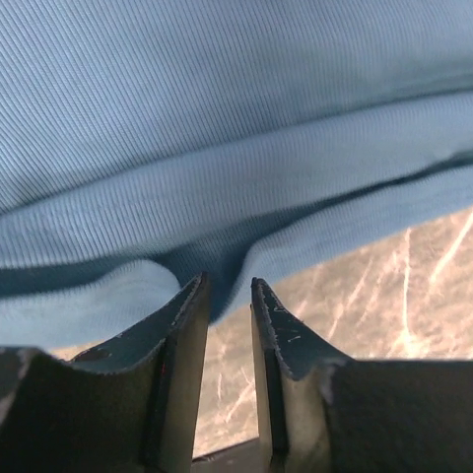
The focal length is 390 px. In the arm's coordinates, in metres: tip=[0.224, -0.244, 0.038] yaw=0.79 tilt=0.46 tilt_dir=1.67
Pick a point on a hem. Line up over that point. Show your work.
Hem: pixel (227, 236)
Going straight down, the gripper lands at: (215, 252)
Offset right in the picture ≈ 0.005 m
Offset up in the picture ≈ 0.008 m
Picture right, in the arm's axes = (cos(yaw), sin(yaw)) = (cos(0.79), sin(0.79)) = (0.704, 0.710)
Picture up, in the arm's axes = (-sin(yaw), cos(yaw)) = (-0.710, 0.704)
Move = offset right * picture right + offset up * picture up = 0.005 * (0.704, 0.710) + 0.008 * (-0.710, 0.704) = (-0.002, 0.009) m
Goal = tip + move = (0.224, -0.244) + (-0.002, 0.009) = (0.222, -0.235) m
Length of the move = sqrt((-0.002)^2 + 0.009^2) = 0.009 m
Lined up before the move (within 0.02 m)? 0.009 < 0.02, so yes
